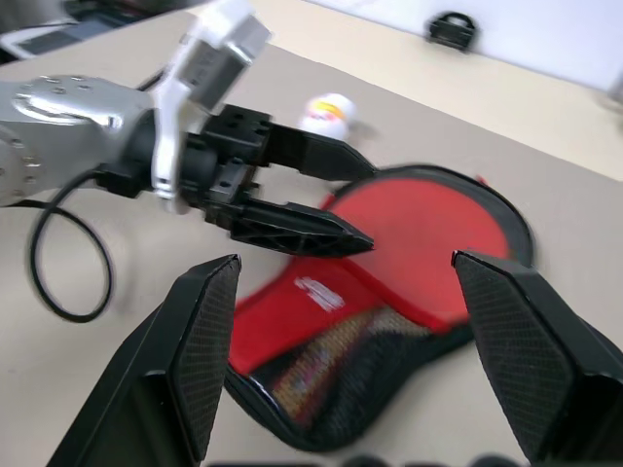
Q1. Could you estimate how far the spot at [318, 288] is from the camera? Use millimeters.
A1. 286 millimeters

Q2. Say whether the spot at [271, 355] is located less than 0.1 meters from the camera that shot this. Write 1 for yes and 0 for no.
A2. 0

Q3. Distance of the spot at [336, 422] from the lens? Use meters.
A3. 0.227 meters

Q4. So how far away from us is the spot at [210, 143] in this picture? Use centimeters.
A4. 22.0 centimeters

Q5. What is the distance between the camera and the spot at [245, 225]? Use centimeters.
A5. 21.8 centimeters

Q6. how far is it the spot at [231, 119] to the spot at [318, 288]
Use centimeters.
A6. 13.5 centimeters

